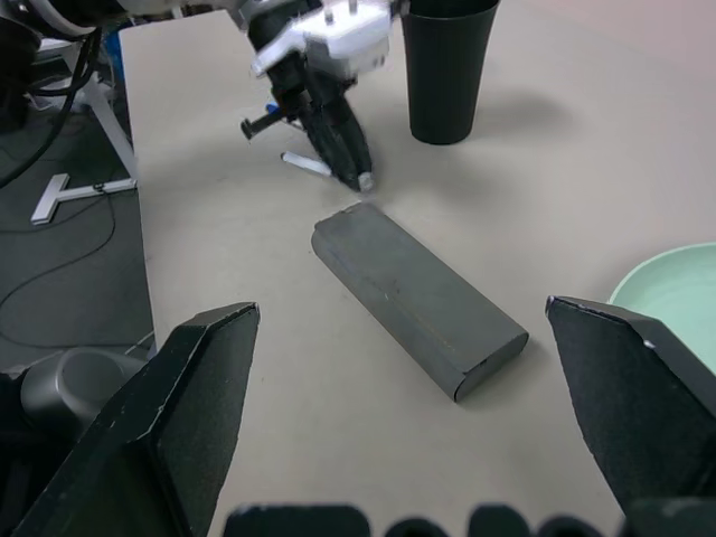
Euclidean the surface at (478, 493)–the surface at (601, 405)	15.1 centimeters
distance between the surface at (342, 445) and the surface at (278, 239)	16.3 centimeters
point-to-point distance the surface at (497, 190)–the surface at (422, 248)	9.8 centimeters
